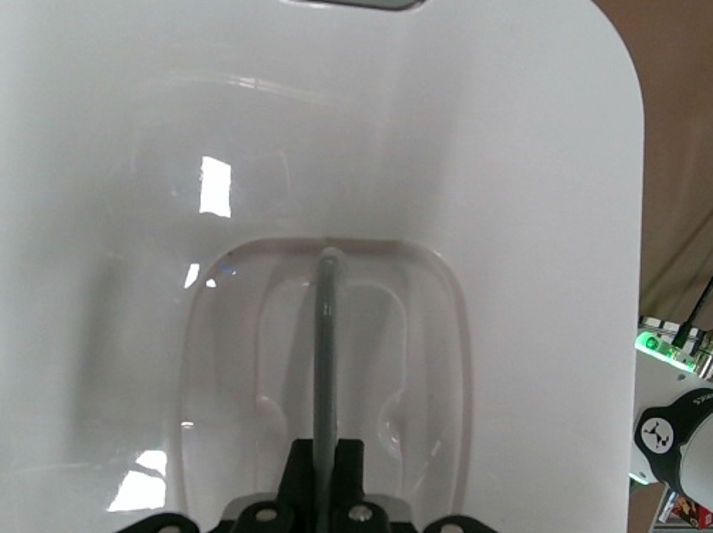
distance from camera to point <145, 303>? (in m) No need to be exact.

0.19

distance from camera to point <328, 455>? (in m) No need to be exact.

0.15

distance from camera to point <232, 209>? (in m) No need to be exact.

0.19

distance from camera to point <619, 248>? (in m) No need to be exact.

0.20

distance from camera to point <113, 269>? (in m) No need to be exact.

0.18

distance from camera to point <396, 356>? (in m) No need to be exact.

0.20

